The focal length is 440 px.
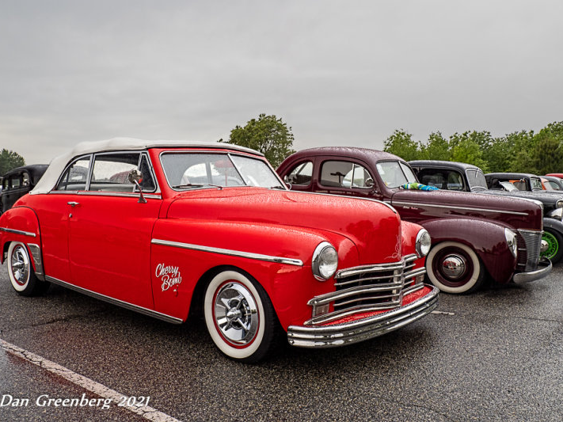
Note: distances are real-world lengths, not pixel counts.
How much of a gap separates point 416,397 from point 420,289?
1259 millimetres

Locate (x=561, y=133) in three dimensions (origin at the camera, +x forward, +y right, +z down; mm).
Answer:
(65323, 41857, -11621)

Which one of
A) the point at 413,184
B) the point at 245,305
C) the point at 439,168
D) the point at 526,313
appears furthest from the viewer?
the point at 439,168

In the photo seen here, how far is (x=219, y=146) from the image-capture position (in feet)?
14.1

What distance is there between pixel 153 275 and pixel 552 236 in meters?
7.46

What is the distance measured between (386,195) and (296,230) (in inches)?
148

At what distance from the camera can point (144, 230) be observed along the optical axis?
3678 mm

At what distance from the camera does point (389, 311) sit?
10.5 ft

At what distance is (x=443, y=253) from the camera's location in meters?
5.78

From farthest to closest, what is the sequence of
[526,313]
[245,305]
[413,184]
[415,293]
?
[413,184], [526,313], [415,293], [245,305]

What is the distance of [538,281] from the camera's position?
6.55 meters

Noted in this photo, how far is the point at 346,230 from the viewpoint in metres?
3.16

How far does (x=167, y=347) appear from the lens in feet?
11.7

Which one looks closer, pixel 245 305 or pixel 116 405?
pixel 116 405

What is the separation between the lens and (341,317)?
9.80ft

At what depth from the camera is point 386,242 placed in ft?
10.7

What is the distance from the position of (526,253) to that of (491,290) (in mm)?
662

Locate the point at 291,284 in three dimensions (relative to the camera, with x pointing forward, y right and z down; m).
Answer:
(2.84, 0.06, 0.48)

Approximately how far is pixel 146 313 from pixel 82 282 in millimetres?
990

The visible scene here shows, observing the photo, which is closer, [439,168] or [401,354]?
[401,354]

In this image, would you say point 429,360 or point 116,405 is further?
point 429,360

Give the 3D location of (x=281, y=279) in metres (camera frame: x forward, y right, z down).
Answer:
(2.87, 0.00, 0.45)

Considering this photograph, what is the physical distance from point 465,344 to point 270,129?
48144mm
